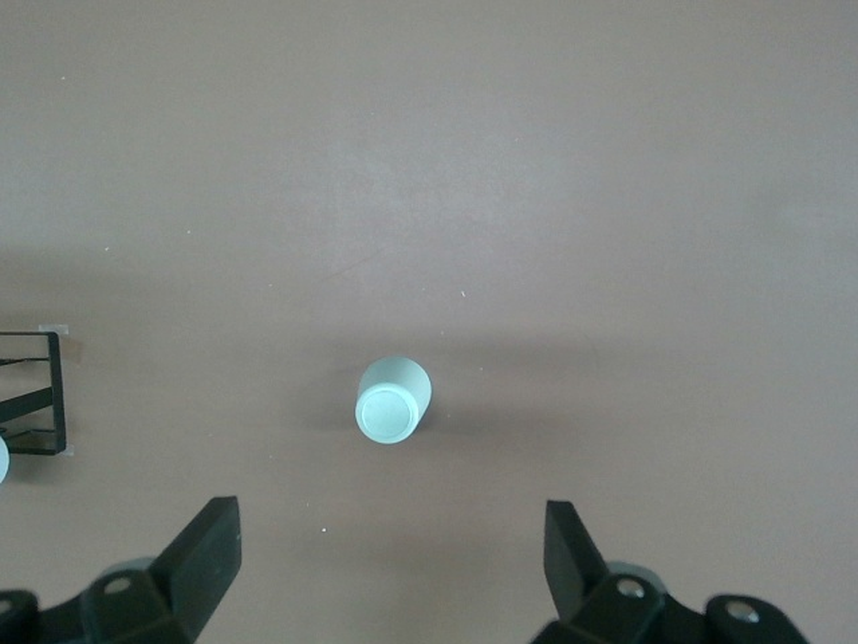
Question for the scene: gripper goes 6 inches ahead in its facing direction — is the light blue cup at 394,389 still beyond it?
(1) No
(2) Yes
-> 2
do i go right to grab the light blue cup at 394,389?
(1) Yes
(2) No
-> 2
